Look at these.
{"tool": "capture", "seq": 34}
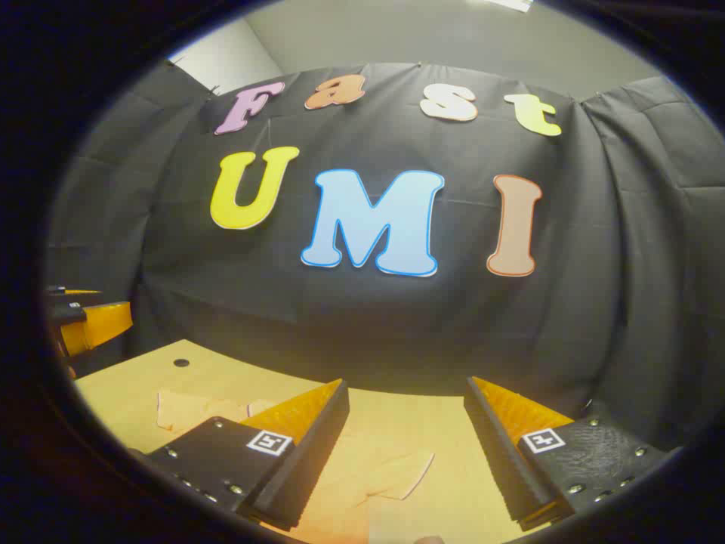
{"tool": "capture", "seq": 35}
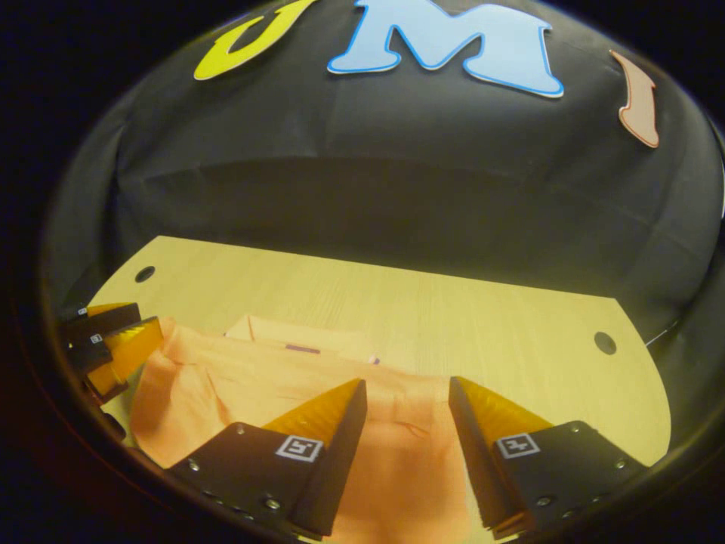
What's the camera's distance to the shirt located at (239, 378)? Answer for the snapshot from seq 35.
19.7 centimeters
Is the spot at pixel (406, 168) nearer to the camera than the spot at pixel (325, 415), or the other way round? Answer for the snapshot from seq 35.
The spot at pixel (325, 415)
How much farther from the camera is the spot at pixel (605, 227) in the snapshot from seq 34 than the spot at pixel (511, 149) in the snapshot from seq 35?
18.0 centimeters
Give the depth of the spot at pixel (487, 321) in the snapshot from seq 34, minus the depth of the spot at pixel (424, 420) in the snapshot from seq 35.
37.2 centimeters
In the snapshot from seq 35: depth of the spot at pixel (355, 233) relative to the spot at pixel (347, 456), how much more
29.0 centimeters
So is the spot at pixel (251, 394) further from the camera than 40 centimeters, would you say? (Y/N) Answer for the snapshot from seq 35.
N
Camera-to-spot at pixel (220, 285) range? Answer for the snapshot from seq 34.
66.2 centimeters
